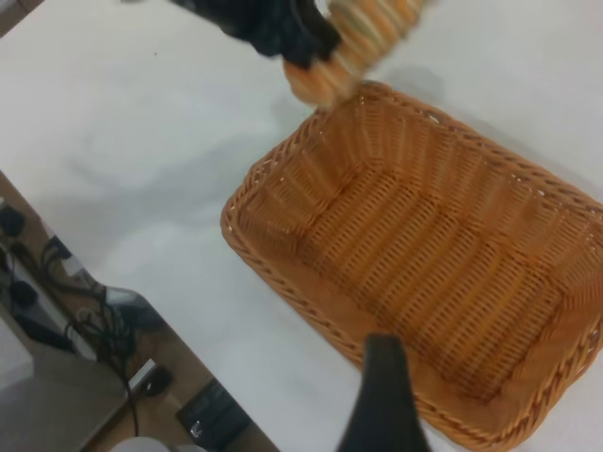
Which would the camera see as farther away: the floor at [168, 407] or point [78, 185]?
Looking at the floor at [168, 407] and point [78, 185], the one further back is the floor at [168, 407].
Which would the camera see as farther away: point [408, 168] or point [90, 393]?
Looking at point [408, 168] and point [90, 393], the one further back is point [90, 393].
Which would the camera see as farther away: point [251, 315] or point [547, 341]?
Looking at point [251, 315] and point [547, 341], the one further back is point [251, 315].
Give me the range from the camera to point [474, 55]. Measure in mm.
Along the camera's viewing axis, point [474, 55] is 592 mm out.
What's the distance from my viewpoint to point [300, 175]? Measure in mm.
In this image, the depth of point [300, 175] is roughly 516 mm.
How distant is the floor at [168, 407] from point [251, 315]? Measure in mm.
The vector from point [251, 315] to the floor at [168, 407] has a length of 853 mm.
